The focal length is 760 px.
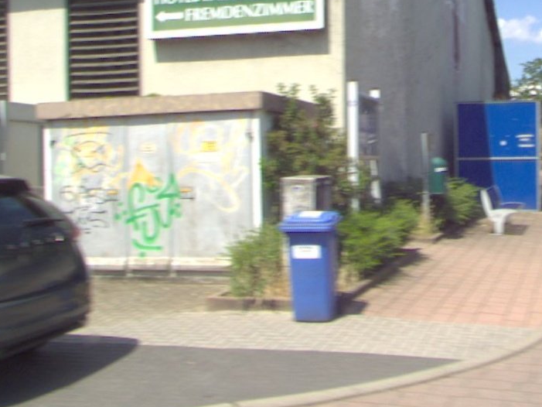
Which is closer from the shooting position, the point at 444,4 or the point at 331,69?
the point at 331,69

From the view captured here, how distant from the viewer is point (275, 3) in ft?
35.9

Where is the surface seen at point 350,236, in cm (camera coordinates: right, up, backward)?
(89, -35, -831)

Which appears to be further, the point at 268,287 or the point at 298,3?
the point at 298,3

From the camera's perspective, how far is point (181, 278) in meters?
9.36

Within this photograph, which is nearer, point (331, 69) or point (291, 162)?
point (291, 162)

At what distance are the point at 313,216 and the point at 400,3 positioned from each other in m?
8.28

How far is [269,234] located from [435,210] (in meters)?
5.49

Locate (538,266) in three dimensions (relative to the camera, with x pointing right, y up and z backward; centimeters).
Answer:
(362, -83, -998)

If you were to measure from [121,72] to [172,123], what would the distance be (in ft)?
10.7

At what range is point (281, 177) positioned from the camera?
889cm

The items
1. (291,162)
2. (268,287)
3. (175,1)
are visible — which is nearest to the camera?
(268,287)

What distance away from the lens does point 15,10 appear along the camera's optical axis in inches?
504

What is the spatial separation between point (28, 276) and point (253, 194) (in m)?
3.99

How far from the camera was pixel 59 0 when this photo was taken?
12.5 m

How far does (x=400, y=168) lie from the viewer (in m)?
14.0

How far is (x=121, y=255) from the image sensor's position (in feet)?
31.5

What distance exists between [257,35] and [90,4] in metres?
2.94

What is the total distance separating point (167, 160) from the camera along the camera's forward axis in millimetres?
9346

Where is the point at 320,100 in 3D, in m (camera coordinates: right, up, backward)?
(0.62, 1.23, -9.38)

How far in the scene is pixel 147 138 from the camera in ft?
31.0

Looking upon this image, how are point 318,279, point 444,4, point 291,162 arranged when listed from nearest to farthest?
1. point 318,279
2. point 291,162
3. point 444,4

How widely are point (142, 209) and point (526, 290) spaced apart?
4.64m
